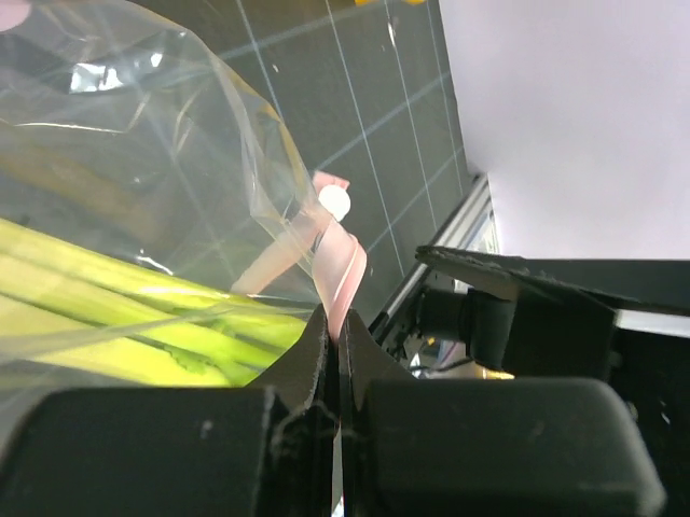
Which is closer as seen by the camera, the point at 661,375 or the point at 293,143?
the point at 661,375

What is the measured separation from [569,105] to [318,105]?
396mm

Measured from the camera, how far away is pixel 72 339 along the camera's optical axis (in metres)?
0.230

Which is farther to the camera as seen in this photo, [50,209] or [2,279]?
[50,209]

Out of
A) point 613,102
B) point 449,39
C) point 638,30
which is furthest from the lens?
point 449,39

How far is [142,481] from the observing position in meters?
0.029

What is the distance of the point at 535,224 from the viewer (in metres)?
0.710

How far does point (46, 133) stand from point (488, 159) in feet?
2.009

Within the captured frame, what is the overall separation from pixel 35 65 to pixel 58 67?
0.040ft

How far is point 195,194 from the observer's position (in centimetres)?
29.9

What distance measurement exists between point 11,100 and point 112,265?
0.097 metres

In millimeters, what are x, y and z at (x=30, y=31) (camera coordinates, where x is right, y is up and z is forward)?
(-153, 111, 203)

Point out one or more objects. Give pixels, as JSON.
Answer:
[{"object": "pink zipper", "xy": [340, 264]}]

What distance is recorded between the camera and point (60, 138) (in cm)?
23.0

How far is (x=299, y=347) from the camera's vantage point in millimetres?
104

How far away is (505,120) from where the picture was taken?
630 mm

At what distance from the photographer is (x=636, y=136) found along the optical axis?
554mm

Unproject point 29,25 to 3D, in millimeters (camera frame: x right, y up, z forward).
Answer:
(-152, 114, 202)
